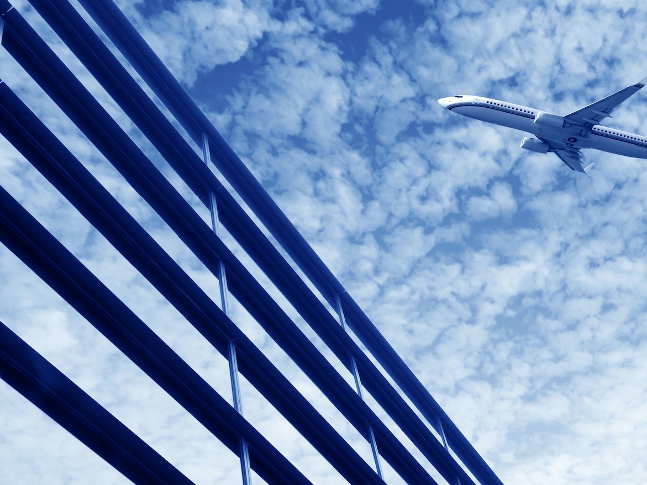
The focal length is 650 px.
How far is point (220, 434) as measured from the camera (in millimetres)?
11773

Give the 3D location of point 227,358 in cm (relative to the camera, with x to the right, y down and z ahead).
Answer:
(-188, 228, 1296)

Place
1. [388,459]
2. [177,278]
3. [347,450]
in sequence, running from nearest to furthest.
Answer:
1. [177,278]
2. [347,450]
3. [388,459]

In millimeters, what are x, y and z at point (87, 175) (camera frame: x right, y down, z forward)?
(-3979, -1136, 11319)

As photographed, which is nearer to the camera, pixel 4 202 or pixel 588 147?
pixel 4 202

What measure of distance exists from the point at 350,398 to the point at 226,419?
4923 millimetres

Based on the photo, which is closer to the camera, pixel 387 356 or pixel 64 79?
pixel 64 79

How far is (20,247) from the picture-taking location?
968cm

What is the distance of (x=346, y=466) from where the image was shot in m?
15.0

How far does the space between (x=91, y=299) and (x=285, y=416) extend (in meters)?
5.55

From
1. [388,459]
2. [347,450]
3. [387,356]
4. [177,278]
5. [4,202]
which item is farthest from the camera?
[387,356]

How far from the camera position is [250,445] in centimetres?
1200

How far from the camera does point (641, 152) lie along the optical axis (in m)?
39.4

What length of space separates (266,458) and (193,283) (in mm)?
3549

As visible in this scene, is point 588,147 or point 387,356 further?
point 588,147

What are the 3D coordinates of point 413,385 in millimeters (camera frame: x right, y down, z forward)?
(3047, 4830, 21841)

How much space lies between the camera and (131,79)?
1424 cm

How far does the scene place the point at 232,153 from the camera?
17.4 meters

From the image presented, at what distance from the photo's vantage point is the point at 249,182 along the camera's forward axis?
17.8m

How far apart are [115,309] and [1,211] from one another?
2.19 meters

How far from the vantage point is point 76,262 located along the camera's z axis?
10.0m

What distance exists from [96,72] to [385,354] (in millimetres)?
12172

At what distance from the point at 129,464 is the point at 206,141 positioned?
9.28 meters
